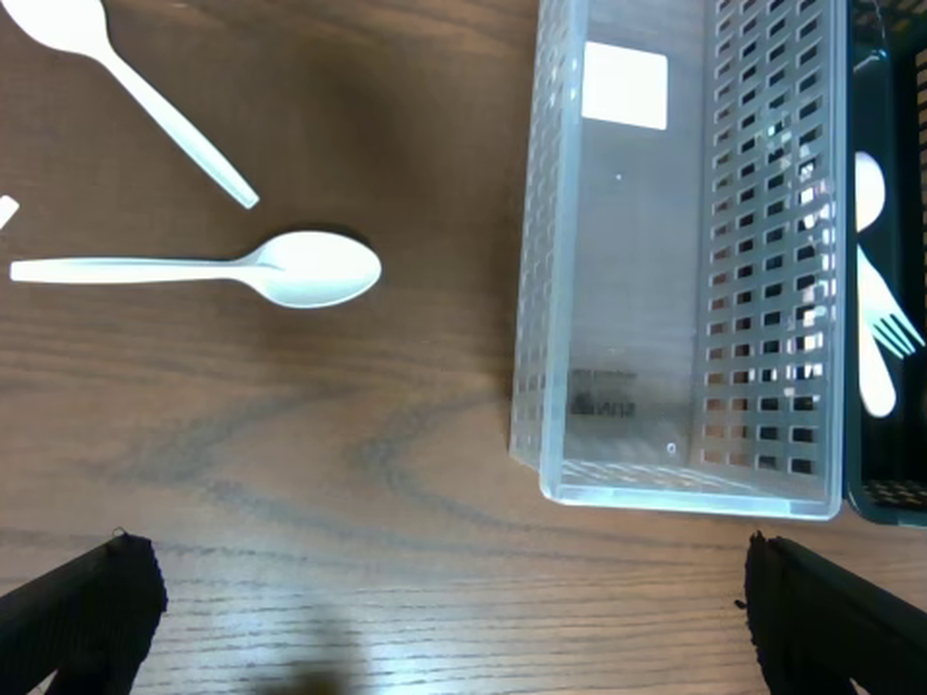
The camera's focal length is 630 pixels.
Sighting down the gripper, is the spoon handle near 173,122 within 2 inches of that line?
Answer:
Nope
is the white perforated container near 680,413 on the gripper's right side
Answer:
Yep
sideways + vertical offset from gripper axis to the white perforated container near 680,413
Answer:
5.0 inches to the right / 4.3 inches down
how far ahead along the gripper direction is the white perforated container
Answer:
8.7 inches
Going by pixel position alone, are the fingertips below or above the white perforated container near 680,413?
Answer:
Below
